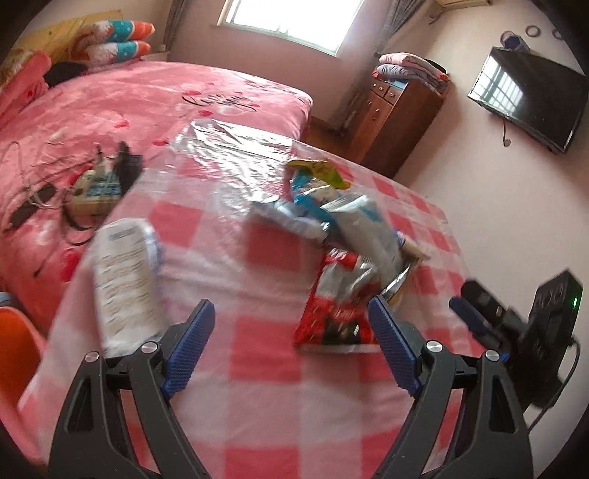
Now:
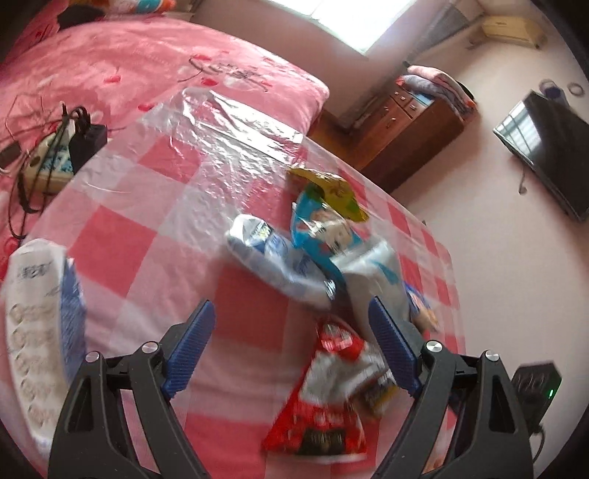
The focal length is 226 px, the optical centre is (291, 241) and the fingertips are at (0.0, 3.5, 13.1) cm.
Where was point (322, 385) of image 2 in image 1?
[331, 283]
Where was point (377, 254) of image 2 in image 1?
[357, 201]
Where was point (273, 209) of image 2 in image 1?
[279, 190]
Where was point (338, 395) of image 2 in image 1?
[345, 293]
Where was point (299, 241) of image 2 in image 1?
[298, 199]
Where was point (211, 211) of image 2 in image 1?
[236, 195]
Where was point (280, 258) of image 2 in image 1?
[288, 211]
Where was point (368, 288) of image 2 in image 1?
[352, 221]
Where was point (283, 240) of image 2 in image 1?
[288, 202]
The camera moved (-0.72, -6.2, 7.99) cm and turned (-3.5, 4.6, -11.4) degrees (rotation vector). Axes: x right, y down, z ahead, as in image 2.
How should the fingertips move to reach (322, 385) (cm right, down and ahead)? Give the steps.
Same point in image 1: (331, 283)
Lens distortion: too large to triangulate
Depth ≈ 12.3 cm
Right of the camera ≈ 2.0 cm
Down from the camera ≈ 9.3 cm
From the fingertips = (right, down, depth) - fingertips = (2.0, 9.3, 12.3) - (0.0, 3.5, 13.1) = (2.0, 5.8, -0.8) cm
Between the fingers? no
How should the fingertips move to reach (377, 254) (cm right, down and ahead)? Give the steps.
Same point in image 1: (357, 201)
Lens distortion: small
With the camera's turn undone = (357, 201) rotated by (3.5, -4.6, 11.4) degrees = (346, 200)
Disparity in y = 200 - 254 = -54 px
Pixels from centre = 200 - 241 = -41 px
Depth = (focal length * move down - pixels from centre * move ahead) / disparity = (226 * (-6.2) - (-41) * 7.99) / (-54) = (-1401.2 - (-327.59)) / (-54) = -1073.61 / (-54) = 19.9 cm
Right of the camera ≈ 8.0 cm
Down from the camera ≈ 1.2 cm
From the fingertips = (right, down, depth) - fingertips = (8.0, 1.2, 19.9) - (0.0, 3.5, 13.1) = (8.0, -2.3, 6.8) cm
Between the fingers? no
